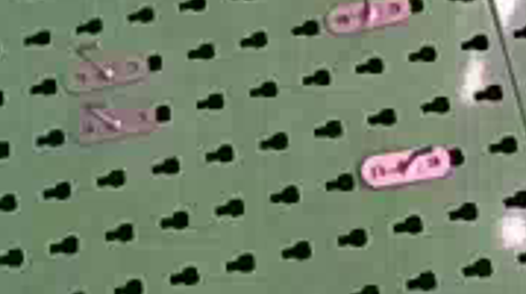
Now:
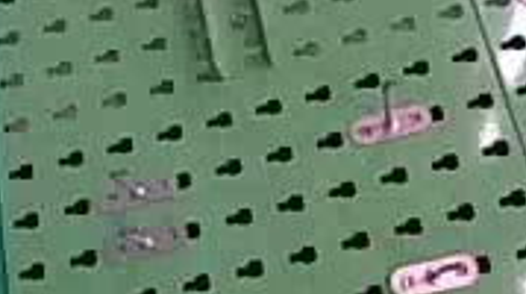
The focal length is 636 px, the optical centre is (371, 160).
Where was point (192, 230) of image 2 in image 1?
[162, 113]
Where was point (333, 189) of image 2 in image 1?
[307, 77]
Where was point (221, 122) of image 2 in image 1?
[195, 5]
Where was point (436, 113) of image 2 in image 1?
[416, 4]
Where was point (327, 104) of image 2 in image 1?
out of view
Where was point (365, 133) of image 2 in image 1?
[342, 22]
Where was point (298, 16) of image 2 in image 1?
out of view
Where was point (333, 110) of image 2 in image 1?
out of view
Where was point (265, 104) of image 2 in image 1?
out of view
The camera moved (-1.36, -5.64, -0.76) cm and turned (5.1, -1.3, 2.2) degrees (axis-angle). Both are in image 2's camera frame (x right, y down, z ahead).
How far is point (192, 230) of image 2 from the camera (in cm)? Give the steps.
Same point in image 1: (162, 113)
Lens distortion: small
Without the rotation = (162, 113) rotated by (-5.1, 1.3, -2.2) degrees = (178, 178)
Shift in y = 178 - 230 = -52 px
Pixels from centre = 178 - 160 = 18 px
Depth = (focal length × move down - pixels from centre × move ahead) / shift = (636 × (-5.64) - 18 × (-0.76)) / (-52) = (-3587.04 - (-13.68)) / (-52) = -3573.36 / (-52) = 68.7 cm
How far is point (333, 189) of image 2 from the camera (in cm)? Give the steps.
Same point in image 1: (307, 77)
Lens distortion: small
Without the rotation = (307, 77) rotated by (-5.1, 1.3, -2.2) degrees = (320, 136)
Shift in y = 136 - 189 = -53 px
Pixels from centre = 136 - 160 = -24 px
Depth = (focal length × move down - pixels from centre × move ahead) / shift = (636 × (-5.64) - (-24) × (-0.76)) / (-53) = (-3587.04 - 18.24) / (-53) = -3605.28 / (-53) = 68.0 cm
